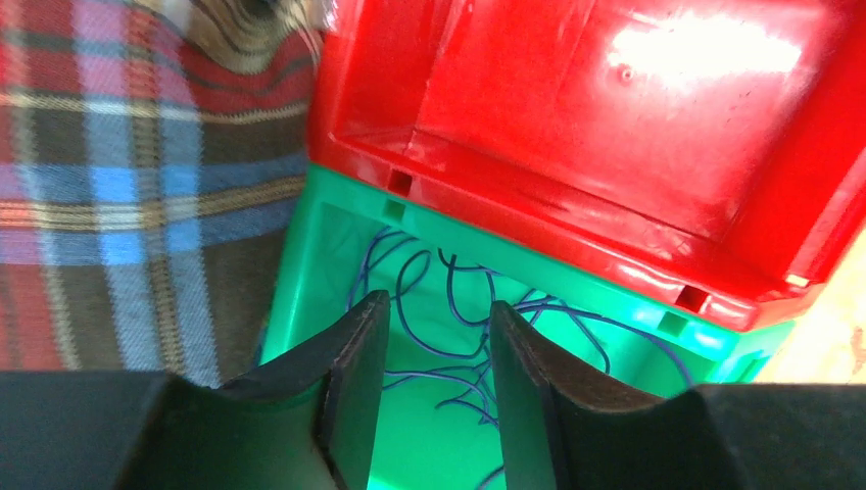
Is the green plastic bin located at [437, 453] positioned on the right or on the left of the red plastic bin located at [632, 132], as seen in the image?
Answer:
left
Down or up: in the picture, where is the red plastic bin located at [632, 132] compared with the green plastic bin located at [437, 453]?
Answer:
up
